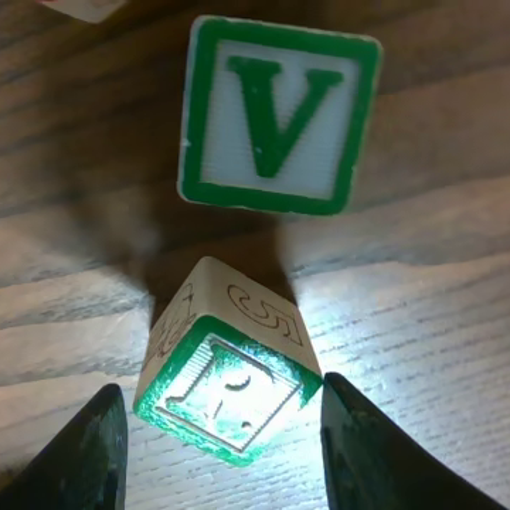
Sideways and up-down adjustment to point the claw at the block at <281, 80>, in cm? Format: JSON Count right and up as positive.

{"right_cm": 1.1, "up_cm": 6.6}

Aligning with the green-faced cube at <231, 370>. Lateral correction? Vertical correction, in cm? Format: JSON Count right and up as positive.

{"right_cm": 0.4, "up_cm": 1.3}

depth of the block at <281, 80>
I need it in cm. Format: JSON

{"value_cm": 7.3}

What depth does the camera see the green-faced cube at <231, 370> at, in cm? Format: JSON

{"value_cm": 9.0}

